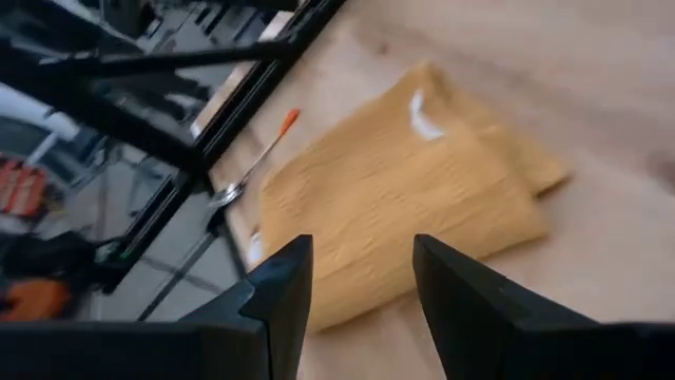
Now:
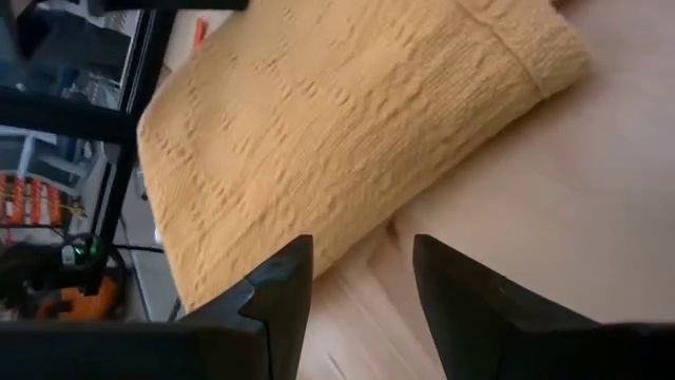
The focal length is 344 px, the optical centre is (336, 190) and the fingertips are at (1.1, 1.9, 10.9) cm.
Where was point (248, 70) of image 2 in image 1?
[350, 171]
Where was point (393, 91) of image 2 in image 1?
[451, 216]
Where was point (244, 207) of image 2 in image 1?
[336, 255]
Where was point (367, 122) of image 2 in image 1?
[431, 227]
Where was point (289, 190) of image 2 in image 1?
[373, 254]
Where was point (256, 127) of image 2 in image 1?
[355, 209]
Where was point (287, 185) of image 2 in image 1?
[372, 251]
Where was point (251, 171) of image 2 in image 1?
[346, 236]
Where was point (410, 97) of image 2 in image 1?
[460, 222]
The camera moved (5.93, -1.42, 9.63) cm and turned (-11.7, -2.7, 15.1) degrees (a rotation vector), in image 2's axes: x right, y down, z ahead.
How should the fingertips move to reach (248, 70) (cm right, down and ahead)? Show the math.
Same point in image 1: (350, 171)
Lens distortion: small
With the camera's turn undone = (350, 171) rotated by (11.7, 2.7, -15.1) degrees = (352, 94)
Disparity in x = 352 - 248 = 104 px
Pixels from centre = 352 - 336 = 16 px
Depth = (focal length * move right - pixels from centre * move ahead) / disparity = (344 * 5.93 - 16 * 9.63) / 104 = (2039.92 - 154.08) / 104 = 1885.84 / 104 = 18.1 cm
Right of the camera = (x - centre x) * depth / focal length = (248 - 336) * 18.1 / 344 = -4.6 cm
Down from the camera = (y - centre y) * depth / focal length = (70 - 190) * 18.1 / 344 = -6.3 cm
Offset = (right, down, depth) - fingertips = (-4.6, -6.3, 18.1) - (1.1, 1.9, 10.9) = (-5.7, -8.2, 7.2) cm
Would closing now pinch that exact spot? no
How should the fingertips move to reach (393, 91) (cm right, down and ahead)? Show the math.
Same point in image 1: (451, 216)
Lens distortion: small
With the camera's turn undone = (451, 216) rotated by (11.7, 2.7, -15.1) degrees = (465, 112)
Disparity in x = 465 - 393 = 72 px
Pixels from centre = 465 - 336 = 129 px
Depth = (focal length * move right - pixels from centre * move ahead) / disparity = (344 * 5.93 - 129 * 9.63) / 72 = (2039.92 - 1242.27) / 72 = 797.65 / 72 = 11.1 cm
Right of the camera = (x - centre x) * depth / focal length = (393 - 336) * 11.1 / 344 = 1.8 cm
Down from the camera = (y - centre y) * depth / focal length = (91 - 190) * 11.1 / 344 = -3.2 cm
Offset = (right, down, depth) - fingertips = (1.8, -3.2, 11.1) - (1.1, 1.9, 10.9) = (0.7, -5.1, 0.2) cm
Would closing now pinch that exact spot? no
